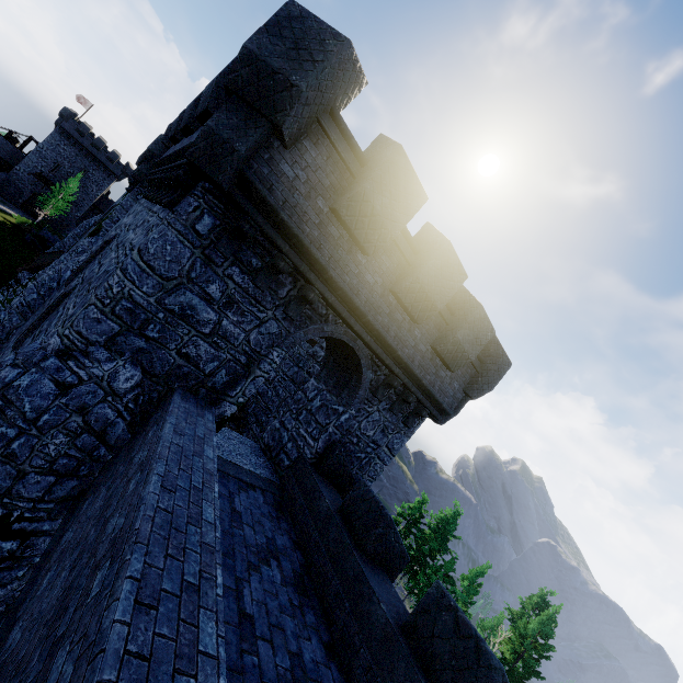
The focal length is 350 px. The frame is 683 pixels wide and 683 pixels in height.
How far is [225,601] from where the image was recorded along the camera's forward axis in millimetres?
4811

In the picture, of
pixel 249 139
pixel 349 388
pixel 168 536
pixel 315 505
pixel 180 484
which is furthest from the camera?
pixel 349 388

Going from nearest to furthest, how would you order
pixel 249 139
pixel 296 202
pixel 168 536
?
pixel 168 536 < pixel 249 139 < pixel 296 202

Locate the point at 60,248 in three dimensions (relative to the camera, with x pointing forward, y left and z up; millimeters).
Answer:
(27225, 21888, 7274)

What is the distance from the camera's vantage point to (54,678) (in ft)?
8.07

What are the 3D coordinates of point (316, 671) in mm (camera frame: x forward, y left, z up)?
(4973, 353, -4644)

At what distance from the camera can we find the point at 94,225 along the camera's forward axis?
23944 mm

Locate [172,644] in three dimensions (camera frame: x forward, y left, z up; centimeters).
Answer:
(259, 124, -222)

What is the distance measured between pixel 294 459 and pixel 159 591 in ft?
24.0

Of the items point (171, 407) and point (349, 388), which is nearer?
point (171, 407)

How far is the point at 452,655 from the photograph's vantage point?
4727mm

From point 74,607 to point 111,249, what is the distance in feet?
28.3

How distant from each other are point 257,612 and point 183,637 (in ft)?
9.51

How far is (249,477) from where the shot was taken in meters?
8.70

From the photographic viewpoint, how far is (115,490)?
4.92 meters

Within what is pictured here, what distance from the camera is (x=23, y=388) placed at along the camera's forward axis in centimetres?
564

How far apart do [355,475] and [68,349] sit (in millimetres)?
8469

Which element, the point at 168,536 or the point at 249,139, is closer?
the point at 168,536

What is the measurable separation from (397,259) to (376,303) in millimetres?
1160

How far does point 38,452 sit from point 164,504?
11.8 feet

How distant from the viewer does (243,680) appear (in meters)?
4.03

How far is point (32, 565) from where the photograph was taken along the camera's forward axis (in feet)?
22.1

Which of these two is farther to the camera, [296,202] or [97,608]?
[296,202]
